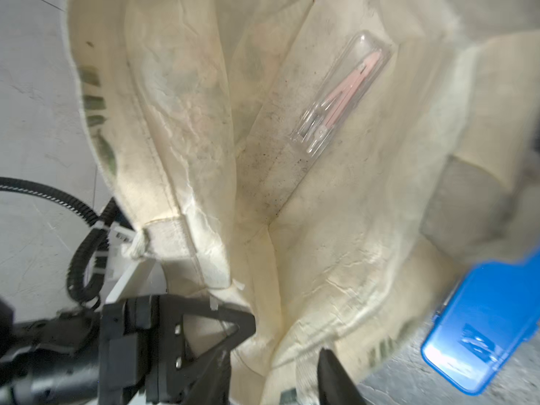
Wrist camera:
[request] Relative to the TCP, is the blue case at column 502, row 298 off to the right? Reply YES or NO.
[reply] YES
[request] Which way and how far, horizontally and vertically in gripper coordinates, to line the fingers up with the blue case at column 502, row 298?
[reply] right 0.177 m, down 0.053 m
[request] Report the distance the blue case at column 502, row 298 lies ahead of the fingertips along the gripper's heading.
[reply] 0.088 m
